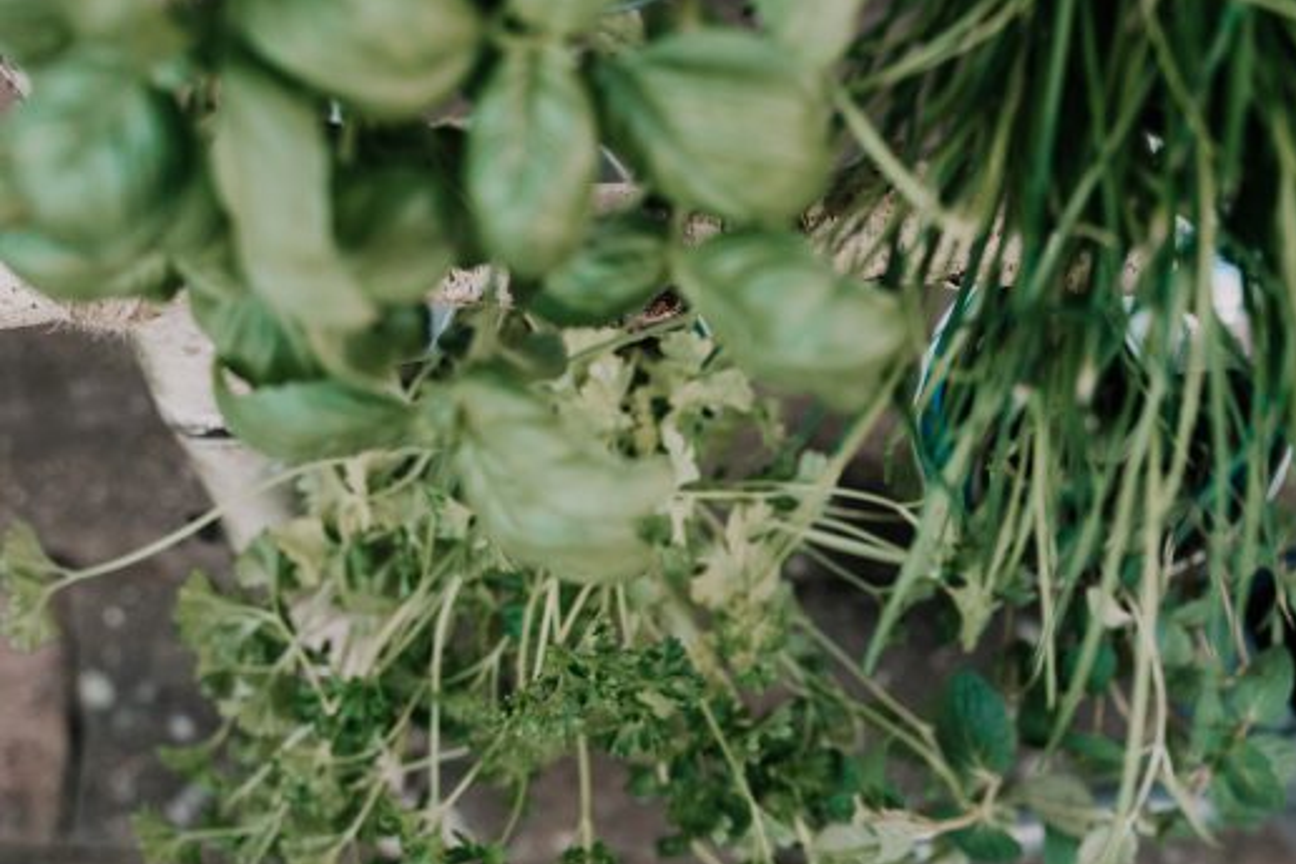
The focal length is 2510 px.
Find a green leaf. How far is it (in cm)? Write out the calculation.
Position in the image: (285, 202)
Edges: (237, 59), (317, 345)
Span in the image = sqrt((317 - 237)^2 + (345 - 59)^2) = 297 px
Actual span: about 6.4 cm
Distance = focal length * actual span / span in the image = 2510 * 6.4 / 297 = 54.1 cm
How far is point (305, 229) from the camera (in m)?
0.54
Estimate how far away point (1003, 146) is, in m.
0.66
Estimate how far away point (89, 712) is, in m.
1.20
